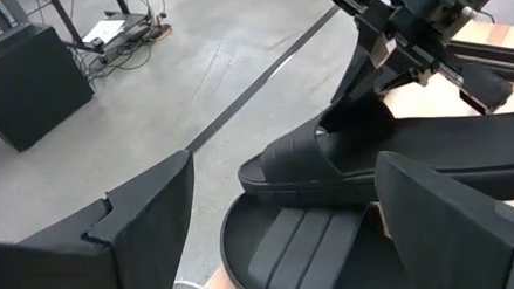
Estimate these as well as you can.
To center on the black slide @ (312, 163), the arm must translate right.
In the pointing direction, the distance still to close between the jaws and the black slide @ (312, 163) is 0.200 m.
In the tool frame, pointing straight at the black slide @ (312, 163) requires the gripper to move down.
